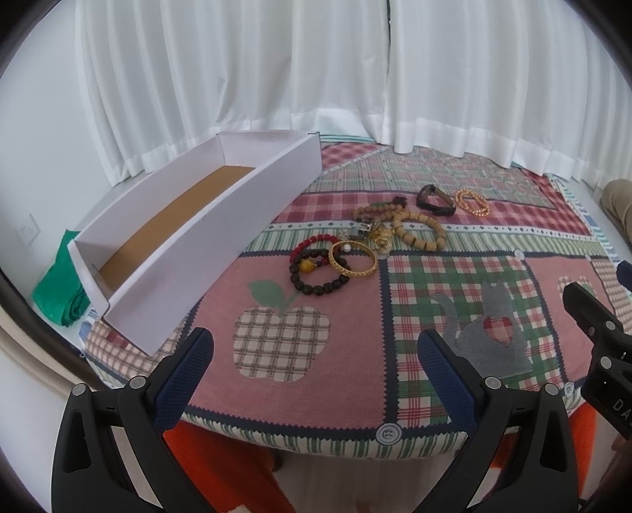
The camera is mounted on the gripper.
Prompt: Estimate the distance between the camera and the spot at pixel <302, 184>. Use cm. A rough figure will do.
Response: Approximately 46 cm.

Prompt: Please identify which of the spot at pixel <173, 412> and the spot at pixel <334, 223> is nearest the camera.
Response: The spot at pixel <173, 412>, by the look of it.

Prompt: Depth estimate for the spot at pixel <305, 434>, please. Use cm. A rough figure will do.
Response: About 18 cm.

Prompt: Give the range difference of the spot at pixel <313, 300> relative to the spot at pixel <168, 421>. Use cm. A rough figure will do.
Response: The gap is 23 cm.

